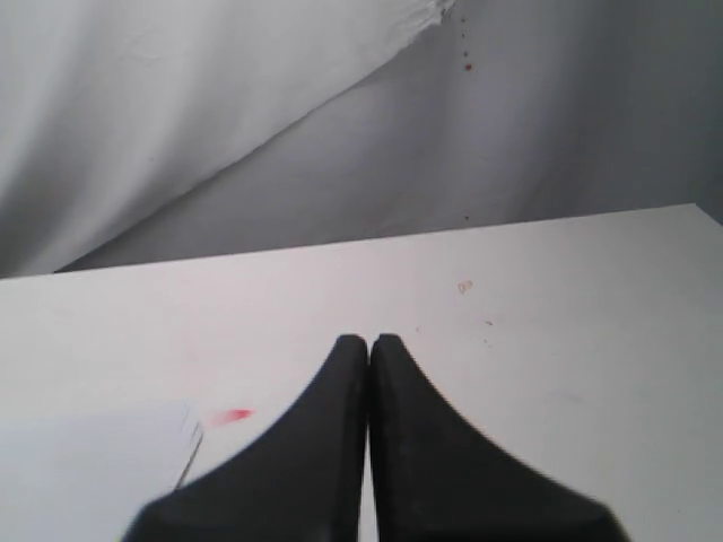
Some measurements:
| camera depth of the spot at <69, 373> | 52 cm |
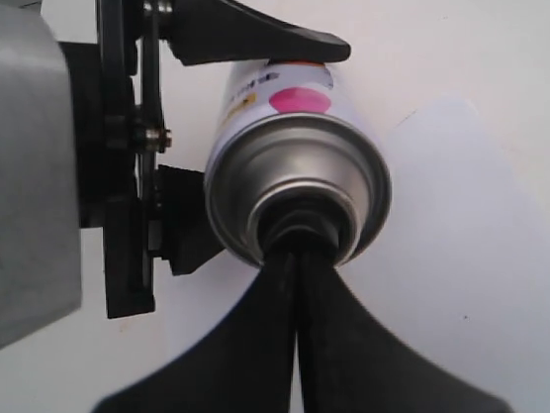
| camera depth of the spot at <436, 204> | 25 cm |
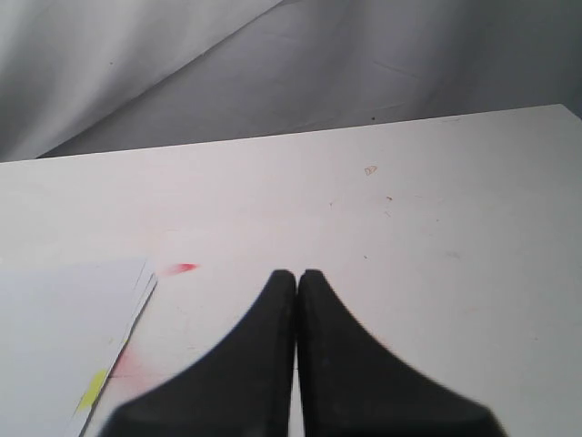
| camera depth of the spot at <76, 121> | 95 cm |
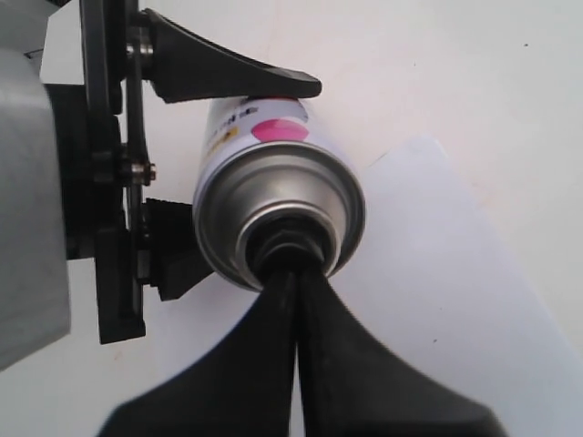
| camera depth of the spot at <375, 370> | 7 cm |
